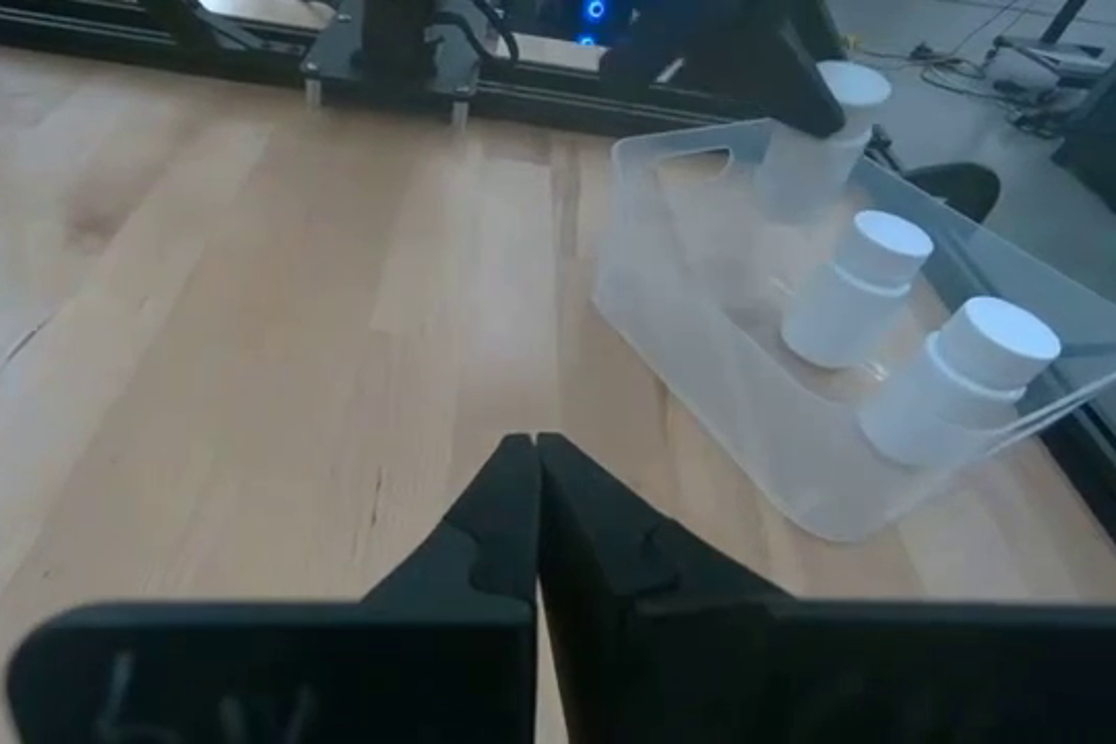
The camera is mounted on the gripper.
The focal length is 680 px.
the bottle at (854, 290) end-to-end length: 7.7 cm
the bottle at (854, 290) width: 4.0 cm
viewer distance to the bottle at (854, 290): 31.2 cm
